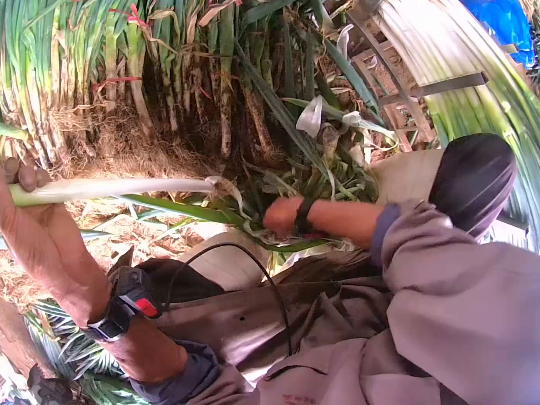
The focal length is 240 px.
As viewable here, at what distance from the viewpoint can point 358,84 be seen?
0.652 metres

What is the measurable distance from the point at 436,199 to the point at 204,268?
448 millimetres

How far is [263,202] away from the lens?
2.031ft

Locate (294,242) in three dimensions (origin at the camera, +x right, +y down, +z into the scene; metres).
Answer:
(0.063, 0.105, 0.606)

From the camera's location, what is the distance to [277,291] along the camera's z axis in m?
0.344

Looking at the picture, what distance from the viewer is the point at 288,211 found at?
46.8 centimetres

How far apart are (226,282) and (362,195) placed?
374 mm

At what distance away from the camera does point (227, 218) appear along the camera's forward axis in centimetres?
57.9

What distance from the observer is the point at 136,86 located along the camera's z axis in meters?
0.440

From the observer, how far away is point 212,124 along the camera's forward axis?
0.562 m

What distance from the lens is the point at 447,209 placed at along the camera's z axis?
333mm

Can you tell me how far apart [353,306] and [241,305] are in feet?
0.570

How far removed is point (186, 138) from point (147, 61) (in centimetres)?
26.3

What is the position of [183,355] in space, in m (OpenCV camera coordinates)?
(-0.119, 0.210, 0.258)

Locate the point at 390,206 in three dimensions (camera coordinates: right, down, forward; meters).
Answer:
(0.184, 0.006, 0.327)

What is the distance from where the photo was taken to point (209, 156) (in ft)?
1.918

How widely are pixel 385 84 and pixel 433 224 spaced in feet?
2.061
